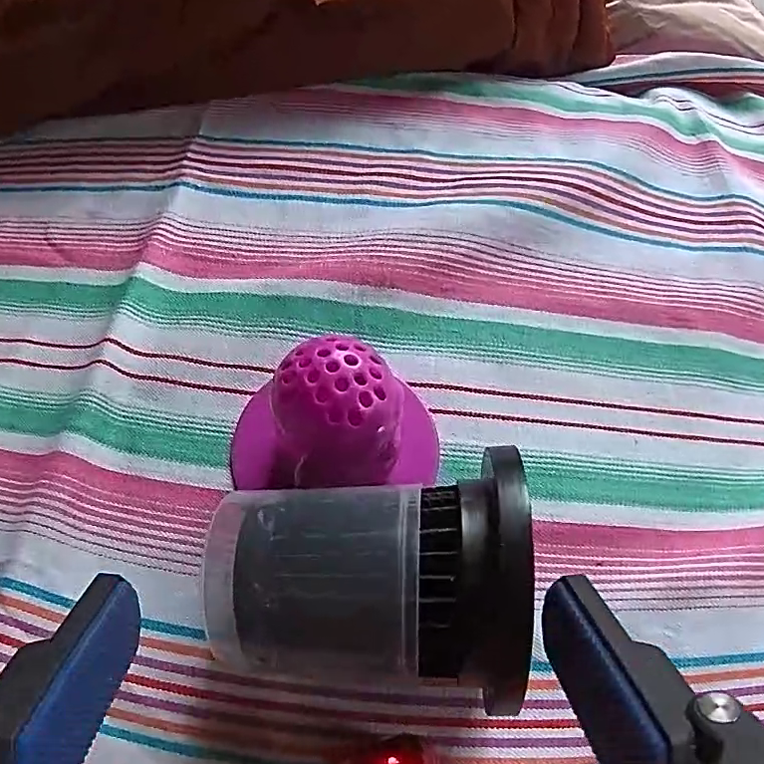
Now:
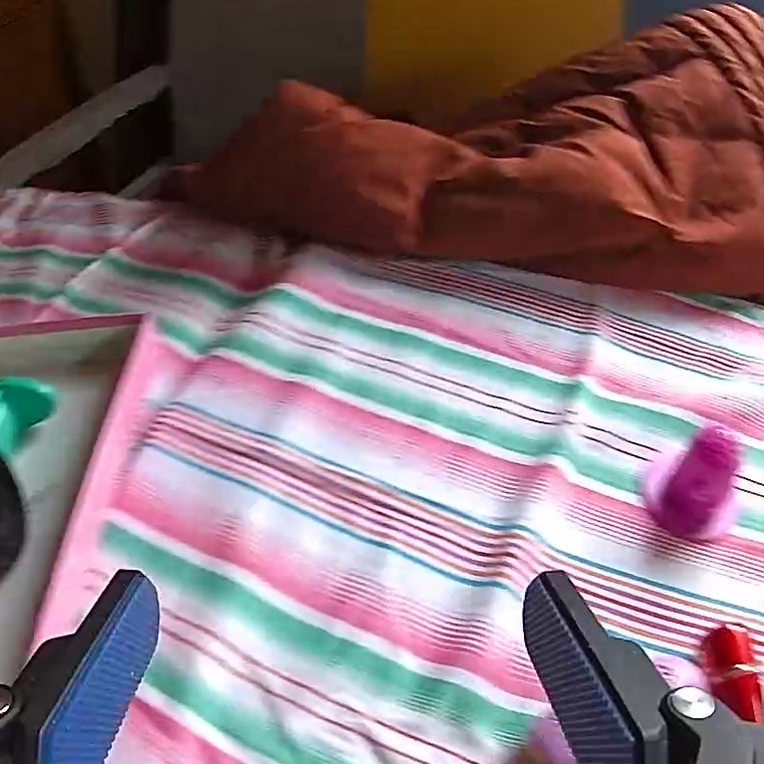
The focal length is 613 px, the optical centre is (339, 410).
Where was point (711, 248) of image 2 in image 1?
[382, 3]
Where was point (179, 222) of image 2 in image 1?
out of view
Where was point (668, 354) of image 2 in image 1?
[310, 182]
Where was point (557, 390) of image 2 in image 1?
[102, 302]
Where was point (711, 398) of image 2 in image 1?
[381, 247]
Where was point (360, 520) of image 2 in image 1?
out of view
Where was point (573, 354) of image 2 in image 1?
[138, 228]
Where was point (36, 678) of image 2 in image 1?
on the gripper
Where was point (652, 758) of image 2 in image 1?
on the gripper
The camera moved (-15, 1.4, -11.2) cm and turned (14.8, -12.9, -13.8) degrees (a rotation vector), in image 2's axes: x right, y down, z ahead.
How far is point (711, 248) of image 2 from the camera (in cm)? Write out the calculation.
Same point in image 1: (382, 3)
Lens distortion: too large to triangulate
Depth ~ 34.8 cm
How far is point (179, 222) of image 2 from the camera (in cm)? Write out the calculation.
Same point in image 1: out of view, so can't triangulate
Depth ~ 47.0 cm
